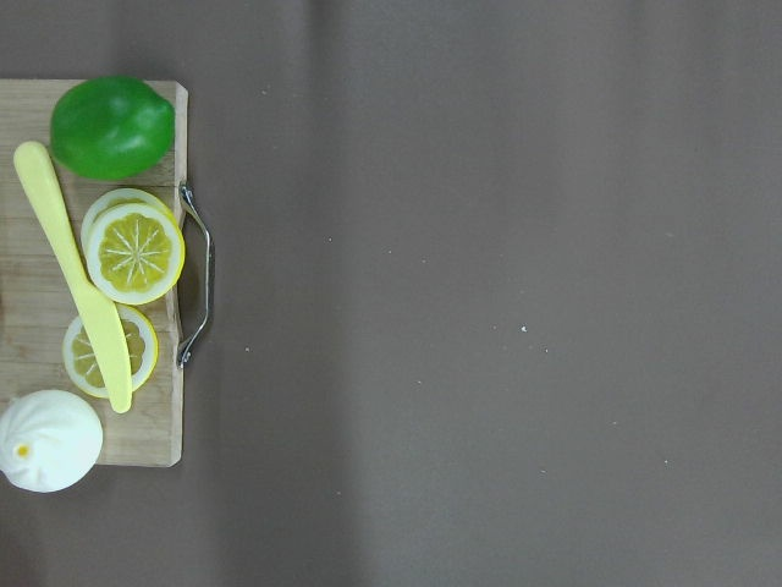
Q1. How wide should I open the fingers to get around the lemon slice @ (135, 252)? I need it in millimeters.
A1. 59

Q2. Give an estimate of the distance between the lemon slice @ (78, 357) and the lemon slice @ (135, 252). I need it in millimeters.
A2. 77

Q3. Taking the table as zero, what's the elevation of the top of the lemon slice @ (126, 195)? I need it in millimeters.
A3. 25

